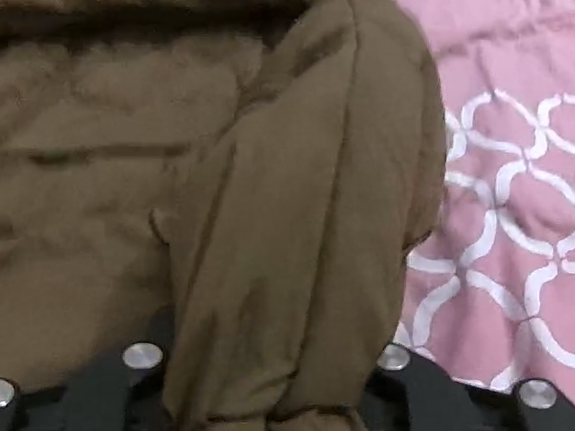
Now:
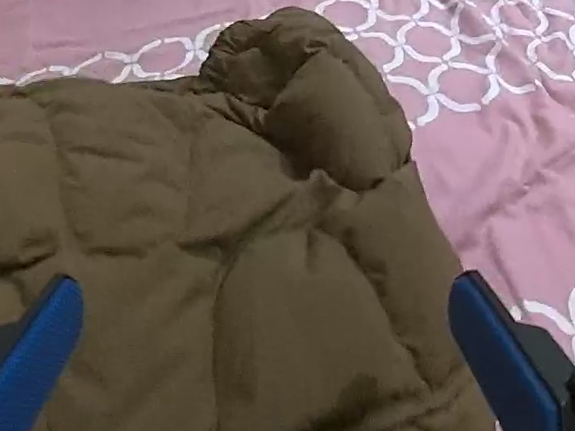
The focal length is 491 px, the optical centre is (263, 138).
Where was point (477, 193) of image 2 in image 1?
[475, 25]
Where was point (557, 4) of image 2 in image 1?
out of view
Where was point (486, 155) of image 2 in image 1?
[489, 9]
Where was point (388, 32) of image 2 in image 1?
out of view
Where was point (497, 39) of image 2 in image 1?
out of view
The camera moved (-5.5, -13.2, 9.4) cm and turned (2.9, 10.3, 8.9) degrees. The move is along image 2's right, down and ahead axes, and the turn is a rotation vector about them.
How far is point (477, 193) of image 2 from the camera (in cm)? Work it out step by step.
Same point in image 1: (475, 25)
Lens distortion: too large to triangulate
Estimated depth ≈ 31.3 cm
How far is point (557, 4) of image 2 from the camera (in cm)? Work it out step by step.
Same point in image 1: out of view, so can't triangulate
Estimated depth ≈ 45.9 cm
